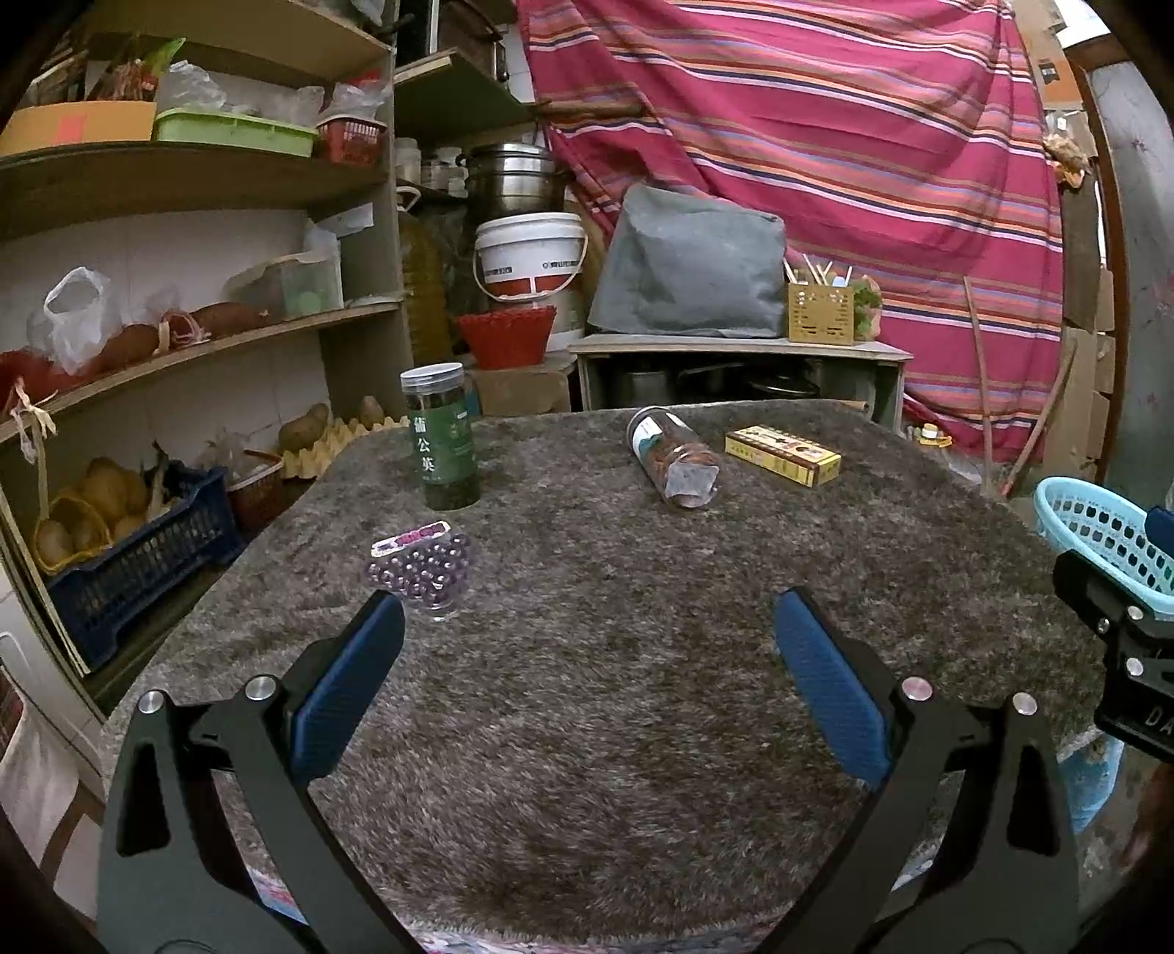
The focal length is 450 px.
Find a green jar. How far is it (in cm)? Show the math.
Location: (434, 389)
Endpoints: (430, 364), (451, 509)
Apparent span = sqrt((451 - 430)**2 + (509 - 364)**2) = 147 px
Real span ~ 13.3 cm
Depth = focal length * real span / apparent span = 450 * 13.3 / 147 = 40.7 cm
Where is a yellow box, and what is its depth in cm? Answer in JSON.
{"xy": [789, 455], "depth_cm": 40.0}
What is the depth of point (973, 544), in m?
0.25
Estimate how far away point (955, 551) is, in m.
0.25
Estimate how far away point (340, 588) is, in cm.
28.9
